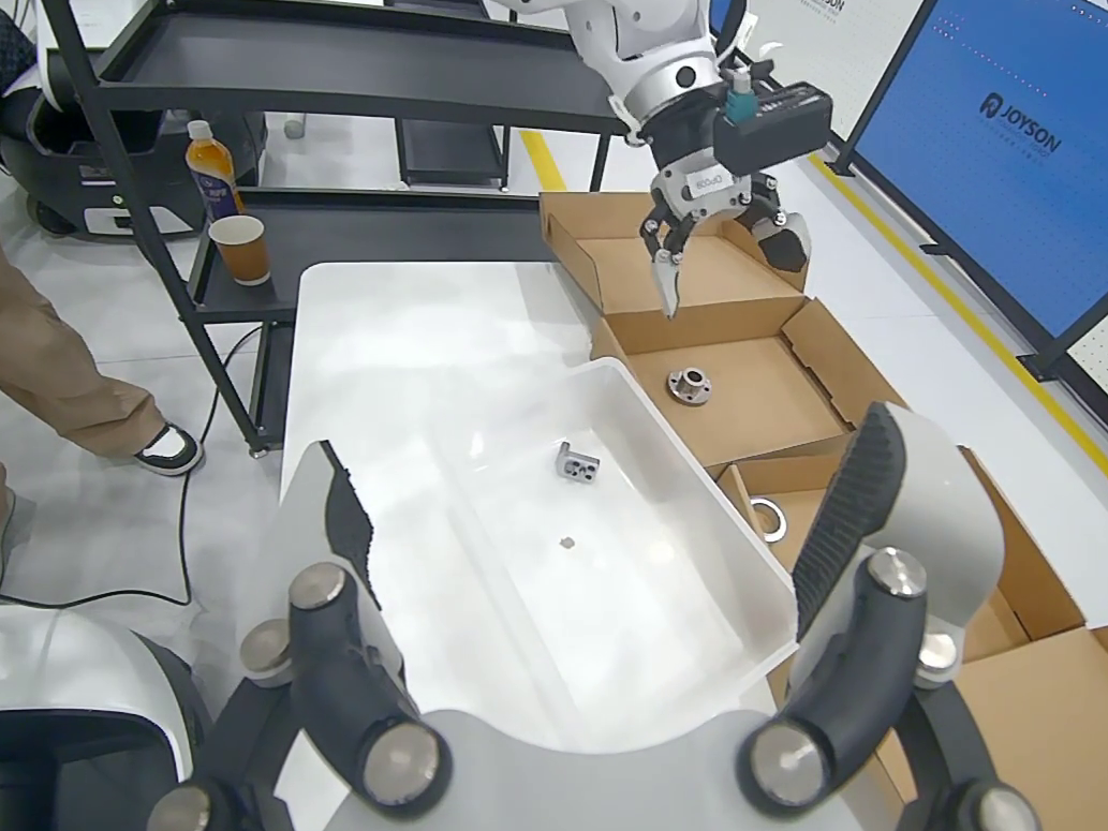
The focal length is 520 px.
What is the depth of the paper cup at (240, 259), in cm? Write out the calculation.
True span ≈ 10.6 cm
Endpoints: (234, 216), (245, 284)
Span in the image = √((245 − 234)² + (284 − 216)²) = 69 px
Depth = focal length × true span ÷ span in the image = 520 × 10.6 ÷ 69 = 79.9 cm
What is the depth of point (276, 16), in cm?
75.0
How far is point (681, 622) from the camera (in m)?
0.437
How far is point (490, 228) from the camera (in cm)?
98.1
